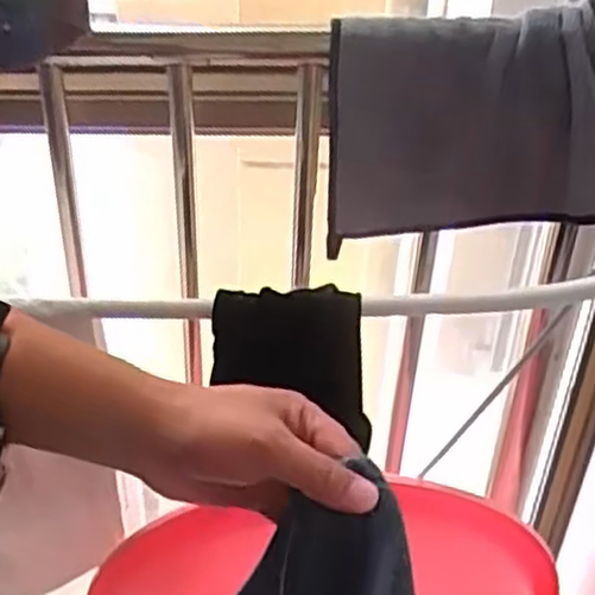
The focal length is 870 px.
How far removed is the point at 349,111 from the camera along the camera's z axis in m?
0.883

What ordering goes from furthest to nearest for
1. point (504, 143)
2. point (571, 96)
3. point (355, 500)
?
1. point (504, 143)
2. point (571, 96)
3. point (355, 500)

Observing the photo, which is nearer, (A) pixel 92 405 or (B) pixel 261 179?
(A) pixel 92 405

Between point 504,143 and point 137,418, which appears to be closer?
point 137,418

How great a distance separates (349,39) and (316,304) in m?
0.257

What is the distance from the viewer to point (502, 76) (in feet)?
2.589

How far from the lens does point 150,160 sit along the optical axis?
0.882m

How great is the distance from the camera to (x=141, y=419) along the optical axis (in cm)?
46.5

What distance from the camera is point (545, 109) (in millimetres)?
805

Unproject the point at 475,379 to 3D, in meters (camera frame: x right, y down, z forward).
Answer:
(0.209, 0.098, 1.054)

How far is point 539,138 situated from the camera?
2.760 feet

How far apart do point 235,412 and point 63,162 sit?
47.4cm

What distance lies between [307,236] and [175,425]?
0.497 meters

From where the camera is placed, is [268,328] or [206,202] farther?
[206,202]

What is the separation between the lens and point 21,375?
1.537 ft

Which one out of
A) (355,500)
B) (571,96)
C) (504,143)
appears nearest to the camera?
(355,500)

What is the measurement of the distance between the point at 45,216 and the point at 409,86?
0.420 metres

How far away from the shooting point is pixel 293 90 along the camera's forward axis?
79.6 centimetres

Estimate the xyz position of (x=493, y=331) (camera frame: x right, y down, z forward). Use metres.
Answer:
(0.213, 0.039, 0.985)

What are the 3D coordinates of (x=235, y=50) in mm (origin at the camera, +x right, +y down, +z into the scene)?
(-53, -206, 744)

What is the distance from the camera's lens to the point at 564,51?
729mm

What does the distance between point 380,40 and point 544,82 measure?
0.142m

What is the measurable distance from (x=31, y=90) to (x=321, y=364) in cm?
37.7
